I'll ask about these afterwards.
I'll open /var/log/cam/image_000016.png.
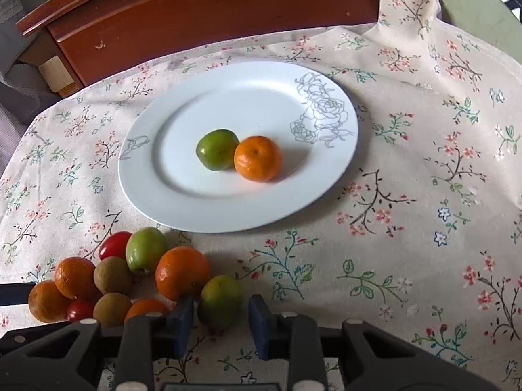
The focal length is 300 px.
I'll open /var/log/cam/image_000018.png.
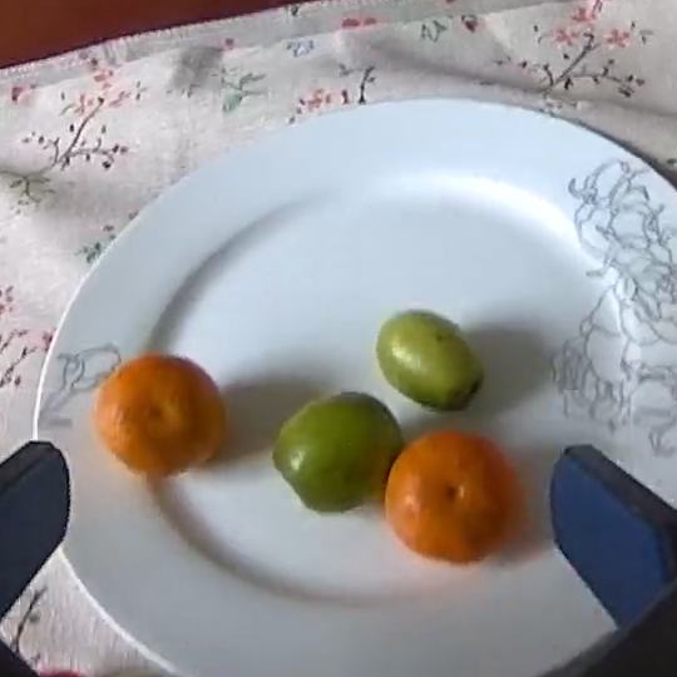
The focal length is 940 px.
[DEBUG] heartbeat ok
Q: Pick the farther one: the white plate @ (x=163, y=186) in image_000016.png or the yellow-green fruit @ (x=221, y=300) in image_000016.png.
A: The white plate
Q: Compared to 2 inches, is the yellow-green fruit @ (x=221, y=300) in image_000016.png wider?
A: No
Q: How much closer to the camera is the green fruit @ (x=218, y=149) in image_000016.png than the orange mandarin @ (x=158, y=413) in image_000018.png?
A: 1.3 inches
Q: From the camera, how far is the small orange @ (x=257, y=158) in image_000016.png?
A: Roughly 7.6 inches
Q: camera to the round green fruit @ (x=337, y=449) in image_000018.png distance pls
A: Roughly 8.8 inches
